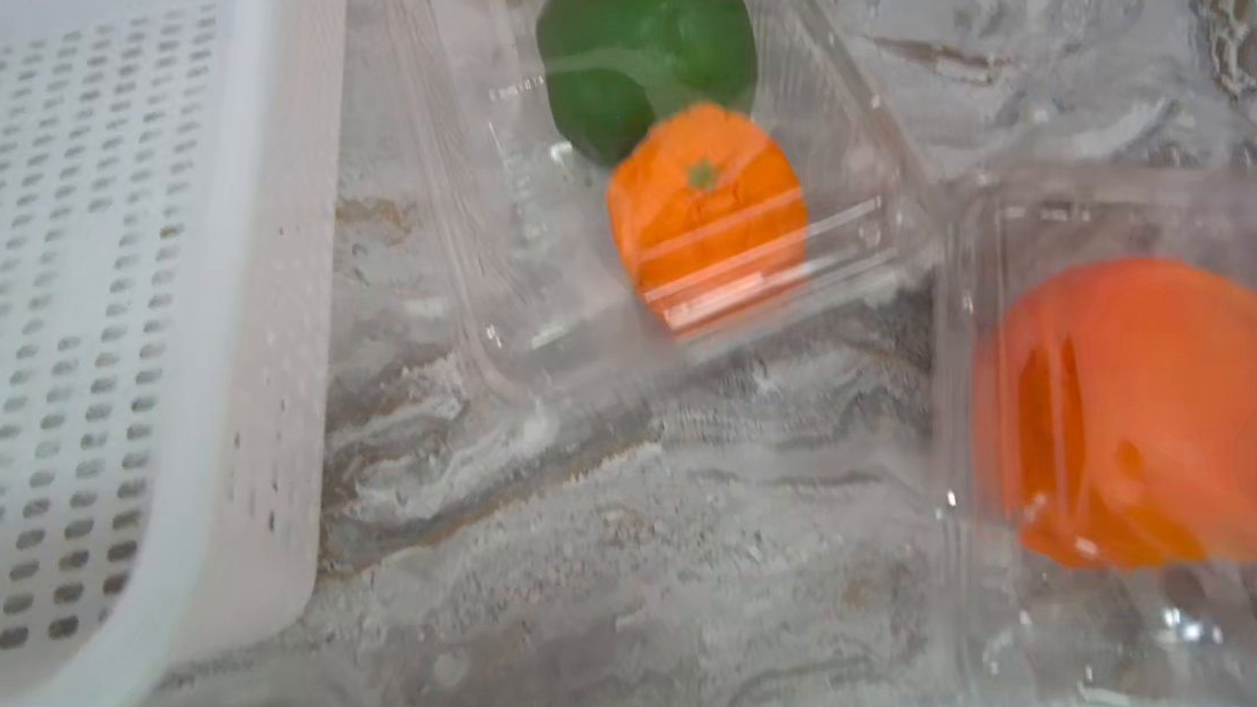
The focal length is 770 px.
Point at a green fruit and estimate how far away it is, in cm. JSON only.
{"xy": [643, 29], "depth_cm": 24.0}
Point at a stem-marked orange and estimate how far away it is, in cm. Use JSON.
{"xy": [710, 214], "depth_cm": 22.2}
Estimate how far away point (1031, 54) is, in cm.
29.4
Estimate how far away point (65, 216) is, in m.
0.302
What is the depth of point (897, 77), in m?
0.296
